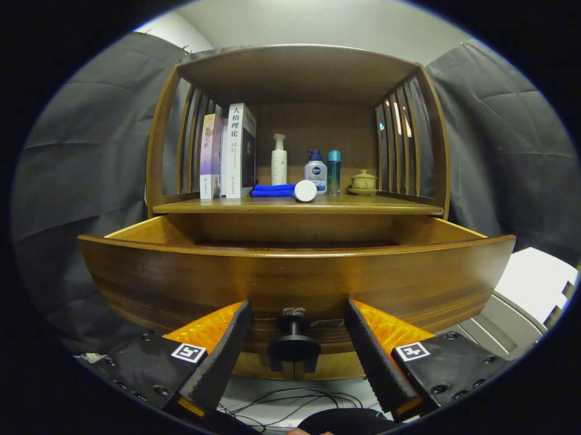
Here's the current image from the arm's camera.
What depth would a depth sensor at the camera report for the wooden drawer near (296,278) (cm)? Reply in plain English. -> That's 13.7 centimeters.
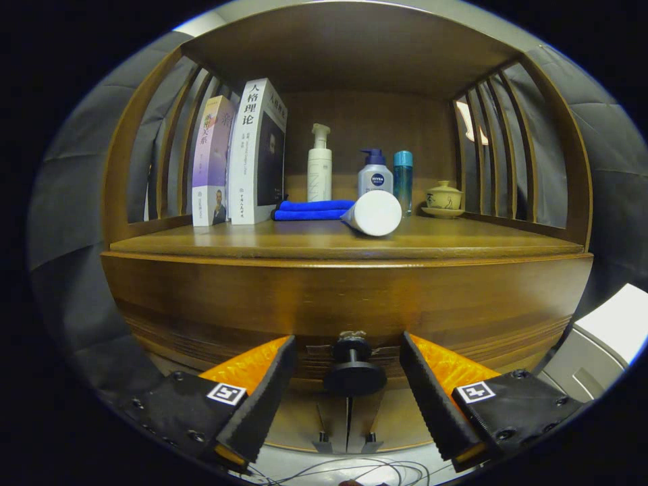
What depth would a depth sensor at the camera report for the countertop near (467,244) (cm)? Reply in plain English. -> That's 14.1 centimeters.
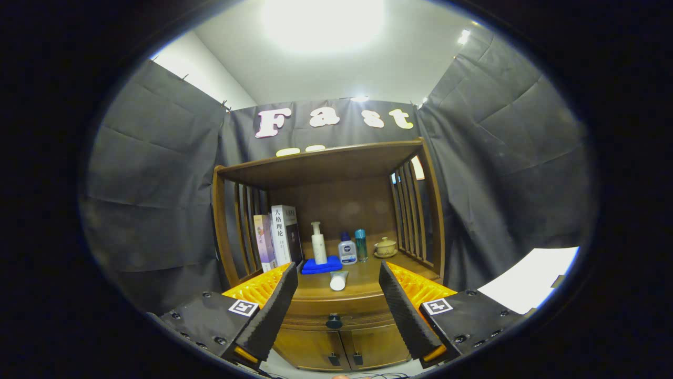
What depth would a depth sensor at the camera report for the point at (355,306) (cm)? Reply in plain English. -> That's 31.8 centimeters.
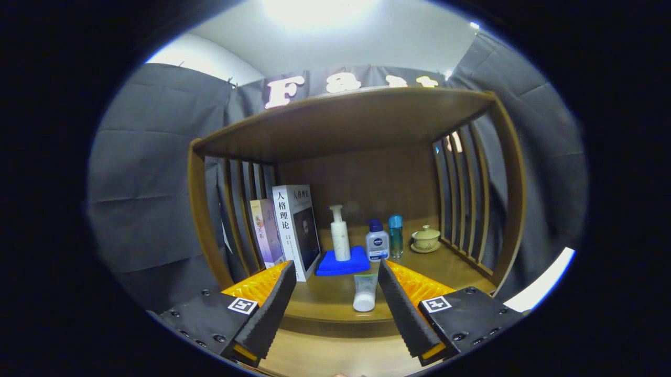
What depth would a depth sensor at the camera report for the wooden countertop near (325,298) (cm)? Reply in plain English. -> That's 28.8 centimeters.
